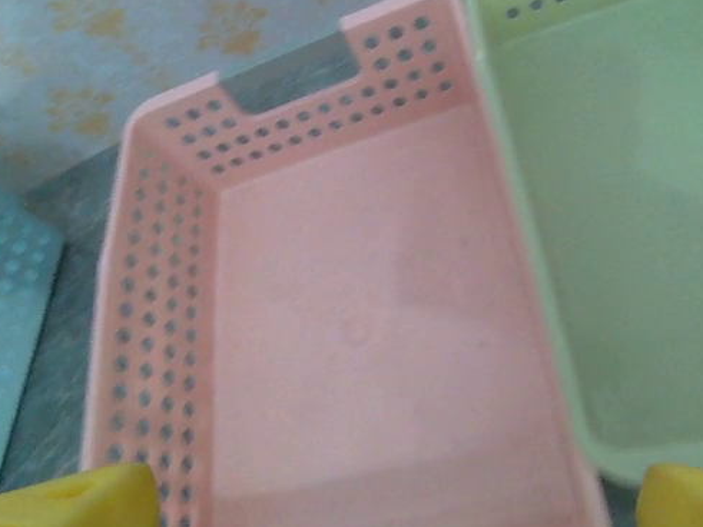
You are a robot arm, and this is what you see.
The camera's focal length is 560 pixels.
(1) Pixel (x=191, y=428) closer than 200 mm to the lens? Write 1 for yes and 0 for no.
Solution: 0
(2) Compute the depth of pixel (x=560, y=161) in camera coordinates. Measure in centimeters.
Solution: 31 cm
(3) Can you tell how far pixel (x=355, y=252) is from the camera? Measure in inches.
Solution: 13 in
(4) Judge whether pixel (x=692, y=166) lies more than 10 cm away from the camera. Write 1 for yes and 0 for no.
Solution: 1
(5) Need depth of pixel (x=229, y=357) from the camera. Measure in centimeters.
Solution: 34 cm
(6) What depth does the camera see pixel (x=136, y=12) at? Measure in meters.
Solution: 0.41 m
